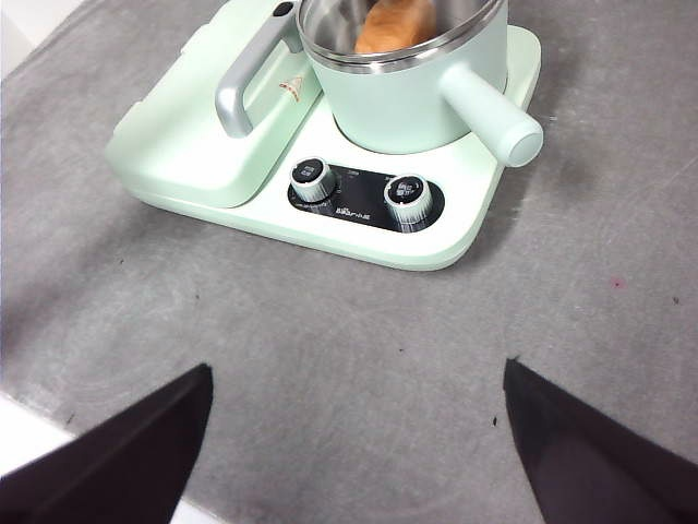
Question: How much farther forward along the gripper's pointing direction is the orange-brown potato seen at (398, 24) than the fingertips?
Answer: 0.288 meters

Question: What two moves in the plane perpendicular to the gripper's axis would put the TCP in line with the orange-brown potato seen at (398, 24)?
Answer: Right 0.029 meters and up 0.102 meters

